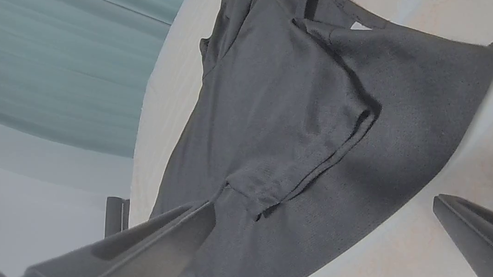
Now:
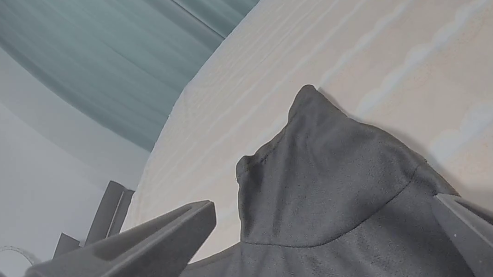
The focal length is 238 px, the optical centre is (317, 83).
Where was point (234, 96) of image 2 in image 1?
[188, 49]
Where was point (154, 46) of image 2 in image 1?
[109, 53]
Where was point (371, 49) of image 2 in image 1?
out of view
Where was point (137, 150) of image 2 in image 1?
[121, 160]
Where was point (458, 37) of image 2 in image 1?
out of view
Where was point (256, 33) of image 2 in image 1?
[196, 3]
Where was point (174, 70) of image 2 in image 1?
[134, 70]
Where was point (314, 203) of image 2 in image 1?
[236, 55]
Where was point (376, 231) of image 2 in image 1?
[261, 43]
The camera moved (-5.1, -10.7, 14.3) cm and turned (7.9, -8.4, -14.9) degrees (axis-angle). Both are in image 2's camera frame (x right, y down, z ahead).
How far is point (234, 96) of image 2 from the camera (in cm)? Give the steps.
Match in image 1: (188, 49)
Lens distortion: too large to triangulate
Depth ≈ 49.0 cm
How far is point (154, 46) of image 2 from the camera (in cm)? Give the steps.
Match in image 1: (109, 53)
Lens distortion: too large to triangulate
Depth ≈ 150.6 cm
